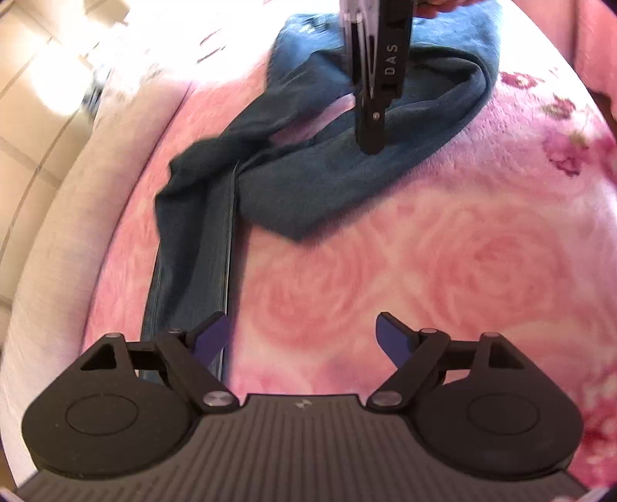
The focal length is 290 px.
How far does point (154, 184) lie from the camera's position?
52.1 cm

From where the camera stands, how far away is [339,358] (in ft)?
0.694

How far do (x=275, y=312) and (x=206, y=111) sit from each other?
50.5 cm

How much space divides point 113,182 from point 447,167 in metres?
0.648

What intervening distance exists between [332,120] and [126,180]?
0.507 metres

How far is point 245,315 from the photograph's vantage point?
0.900ft

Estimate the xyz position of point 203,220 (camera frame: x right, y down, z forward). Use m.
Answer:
(-0.136, -0.046, 0.357)

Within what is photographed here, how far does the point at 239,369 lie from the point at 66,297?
45.9 cm

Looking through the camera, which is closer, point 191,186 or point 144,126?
point 191,186

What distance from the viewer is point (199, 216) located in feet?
1.165

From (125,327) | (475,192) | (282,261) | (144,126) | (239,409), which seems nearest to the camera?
(239,409)

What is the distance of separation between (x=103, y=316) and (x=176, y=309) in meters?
0.256

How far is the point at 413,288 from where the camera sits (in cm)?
20.6

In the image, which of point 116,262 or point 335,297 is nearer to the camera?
point 335,297

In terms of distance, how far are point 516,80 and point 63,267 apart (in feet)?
2.655

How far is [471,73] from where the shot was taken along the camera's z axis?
0.219m

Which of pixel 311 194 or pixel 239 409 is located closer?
pixel 239 409

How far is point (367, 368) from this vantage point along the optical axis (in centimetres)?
19.8

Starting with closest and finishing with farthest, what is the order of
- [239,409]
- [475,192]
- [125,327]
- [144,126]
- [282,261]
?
[239,409]
[475,192]
[282,261]
[125,327]
[144,126]

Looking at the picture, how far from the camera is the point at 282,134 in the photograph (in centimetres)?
34.8

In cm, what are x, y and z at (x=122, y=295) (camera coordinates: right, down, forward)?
(-32.8, 7.1, 42.8)

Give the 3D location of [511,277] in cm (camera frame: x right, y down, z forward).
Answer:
(15.0, 1.6, 17.1)

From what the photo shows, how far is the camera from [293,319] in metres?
0.246
